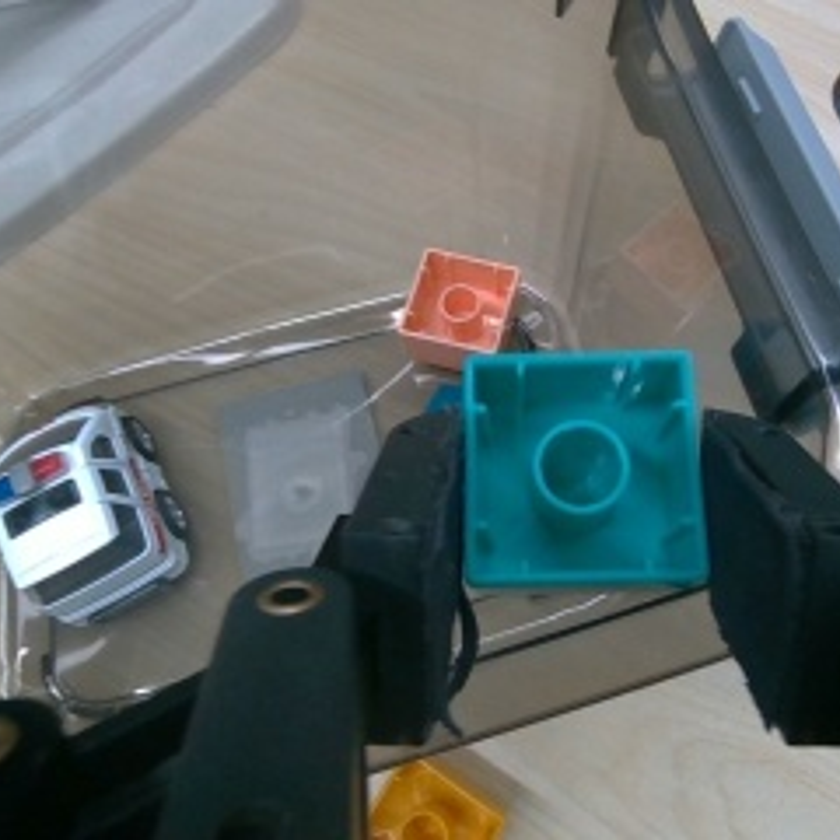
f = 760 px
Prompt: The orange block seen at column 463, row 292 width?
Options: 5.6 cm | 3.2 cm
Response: 3.2 cm

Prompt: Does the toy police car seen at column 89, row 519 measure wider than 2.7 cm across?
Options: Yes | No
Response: Yes

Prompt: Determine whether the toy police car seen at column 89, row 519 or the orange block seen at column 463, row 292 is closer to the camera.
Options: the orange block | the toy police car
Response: the toy police car

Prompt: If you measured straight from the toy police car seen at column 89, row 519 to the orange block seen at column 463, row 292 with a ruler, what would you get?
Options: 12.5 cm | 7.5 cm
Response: 12.5 cm

